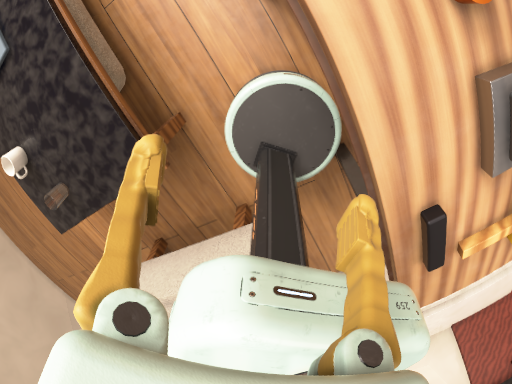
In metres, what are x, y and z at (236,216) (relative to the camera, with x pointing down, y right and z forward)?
(0.120, -0.096, 1.249)

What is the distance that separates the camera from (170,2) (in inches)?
30.64

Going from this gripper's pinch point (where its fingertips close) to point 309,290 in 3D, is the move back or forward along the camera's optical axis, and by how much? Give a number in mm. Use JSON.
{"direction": "forward", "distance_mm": 43}

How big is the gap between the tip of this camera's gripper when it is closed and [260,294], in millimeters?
79

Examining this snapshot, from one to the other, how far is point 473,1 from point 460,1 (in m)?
0.022

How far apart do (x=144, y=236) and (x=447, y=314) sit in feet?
6.198

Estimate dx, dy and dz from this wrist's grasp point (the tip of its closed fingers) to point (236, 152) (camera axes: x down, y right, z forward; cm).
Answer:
(-14.2, -7.3, 79.4)

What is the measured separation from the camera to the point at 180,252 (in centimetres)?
124.3

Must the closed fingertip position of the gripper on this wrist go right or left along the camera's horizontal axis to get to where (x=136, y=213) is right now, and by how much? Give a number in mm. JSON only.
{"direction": "left", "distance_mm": 43}

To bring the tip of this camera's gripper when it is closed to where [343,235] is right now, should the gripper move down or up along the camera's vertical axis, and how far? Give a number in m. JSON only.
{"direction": "down", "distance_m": 0.025}

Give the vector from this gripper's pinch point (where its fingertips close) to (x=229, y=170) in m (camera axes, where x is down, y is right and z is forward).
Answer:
(-0.099, -0.127, 1.067)

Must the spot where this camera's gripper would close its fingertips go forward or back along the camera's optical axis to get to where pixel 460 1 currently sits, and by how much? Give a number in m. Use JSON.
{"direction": "forward", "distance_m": 0.019}

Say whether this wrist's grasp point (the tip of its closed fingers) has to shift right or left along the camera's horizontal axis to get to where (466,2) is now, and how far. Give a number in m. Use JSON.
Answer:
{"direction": "right", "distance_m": 0.220}

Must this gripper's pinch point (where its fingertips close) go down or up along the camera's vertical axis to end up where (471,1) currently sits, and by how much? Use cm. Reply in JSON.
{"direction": "up", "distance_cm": 19.0}

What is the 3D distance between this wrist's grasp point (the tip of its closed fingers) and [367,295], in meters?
0.078

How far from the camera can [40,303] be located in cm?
178.6

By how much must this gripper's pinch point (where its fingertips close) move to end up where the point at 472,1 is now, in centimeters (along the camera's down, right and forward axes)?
(-18.9, 21.7, 0.3)

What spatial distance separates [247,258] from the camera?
0.195 m

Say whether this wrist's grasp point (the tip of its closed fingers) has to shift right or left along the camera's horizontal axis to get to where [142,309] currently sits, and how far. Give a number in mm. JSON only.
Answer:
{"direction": "left", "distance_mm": 28}
